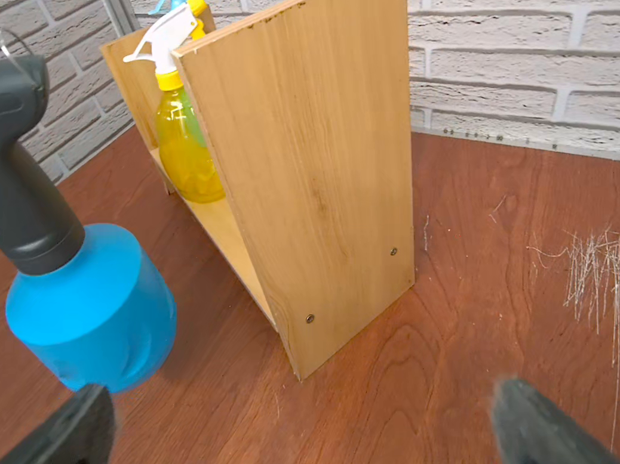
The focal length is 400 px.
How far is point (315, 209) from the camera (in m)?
0.285
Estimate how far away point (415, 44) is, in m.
0.579
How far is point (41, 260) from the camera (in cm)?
24.5
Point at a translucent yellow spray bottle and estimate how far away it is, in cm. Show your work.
Pixel: (186, 157)
Edge pixels: (163, 17), (180, 194)
Size in pixels = sqrt((180 - 163)^2 + (194 - 17)^2) = 178 px
Physical size ≈ 18.1 cm
Distance from the camera = focal length * physical size / size in pixels = 400 * 18.1 / 178 = 40.7 cm
